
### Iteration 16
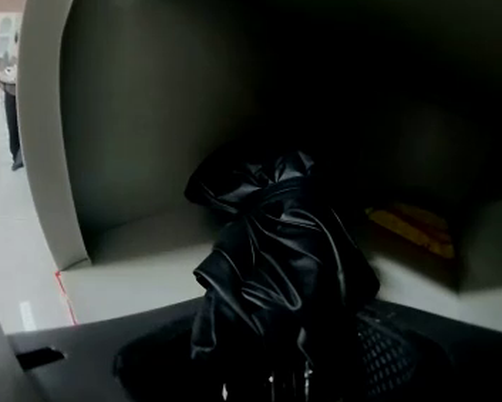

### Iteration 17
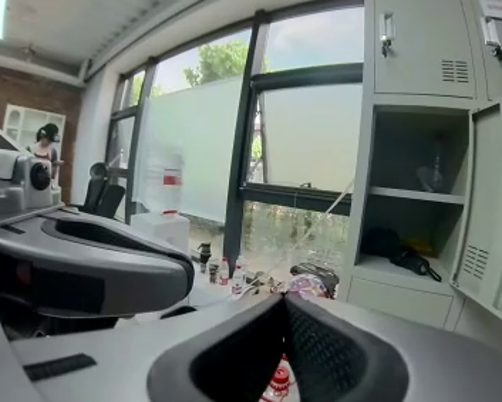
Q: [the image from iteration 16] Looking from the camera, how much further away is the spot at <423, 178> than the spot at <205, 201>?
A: 5.3 in
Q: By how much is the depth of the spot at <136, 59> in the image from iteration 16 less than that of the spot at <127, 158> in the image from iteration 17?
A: 101.0 in
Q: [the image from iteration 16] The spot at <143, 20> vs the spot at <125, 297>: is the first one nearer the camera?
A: yes
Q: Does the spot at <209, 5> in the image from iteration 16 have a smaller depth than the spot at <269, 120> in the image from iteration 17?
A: yes
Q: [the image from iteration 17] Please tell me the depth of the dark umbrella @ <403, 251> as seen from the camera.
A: 18.8 in
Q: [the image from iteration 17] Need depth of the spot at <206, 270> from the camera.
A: 60.3 in
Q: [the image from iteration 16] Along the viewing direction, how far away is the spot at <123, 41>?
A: 3.9 in
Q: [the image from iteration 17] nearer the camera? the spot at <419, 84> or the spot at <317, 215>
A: the spot at <419, 84>
